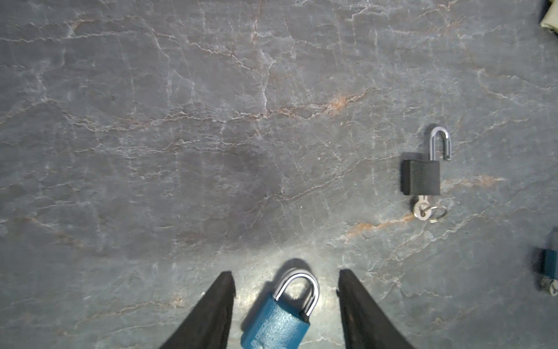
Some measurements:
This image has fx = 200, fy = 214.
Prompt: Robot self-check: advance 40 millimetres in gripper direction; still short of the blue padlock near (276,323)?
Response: No.

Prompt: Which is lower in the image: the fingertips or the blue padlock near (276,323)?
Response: The blue padlock near (276,323).

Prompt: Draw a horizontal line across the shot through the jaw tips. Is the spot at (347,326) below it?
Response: Yes.

